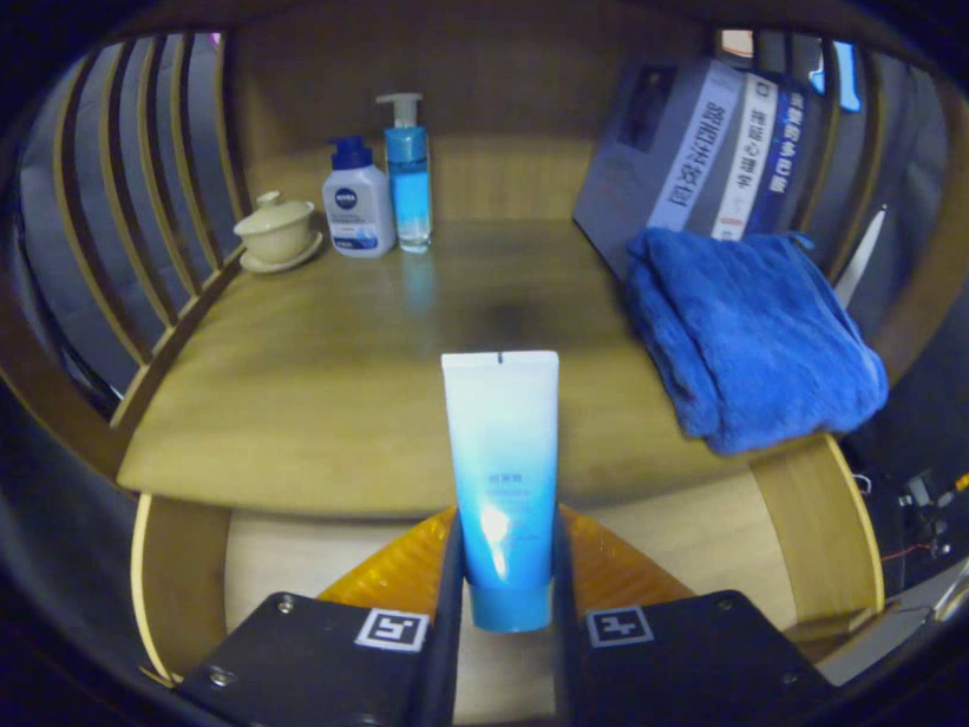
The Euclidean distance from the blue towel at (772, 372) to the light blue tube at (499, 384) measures 16.0 centimetres.
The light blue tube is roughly 3.0 centimetres across.
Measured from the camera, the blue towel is 17.6 centimetres away.
